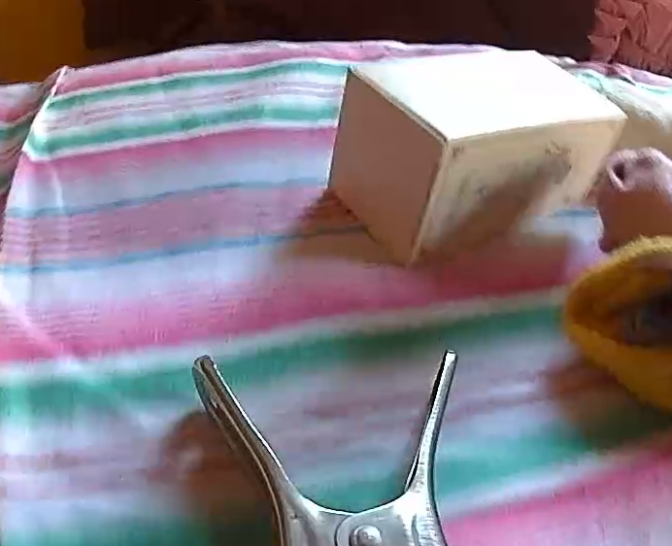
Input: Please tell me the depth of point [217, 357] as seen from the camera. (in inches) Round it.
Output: It's about 6 inches away.
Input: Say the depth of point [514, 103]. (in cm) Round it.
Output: Roughly 19 centimetres.
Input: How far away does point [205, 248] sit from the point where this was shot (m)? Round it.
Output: 0.19 metres from the camera.
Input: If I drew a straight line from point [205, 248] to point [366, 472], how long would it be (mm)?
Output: Looks like 93 millimetres.
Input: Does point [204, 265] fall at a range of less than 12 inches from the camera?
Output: yes
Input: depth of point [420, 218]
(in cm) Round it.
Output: 18 centimetres.
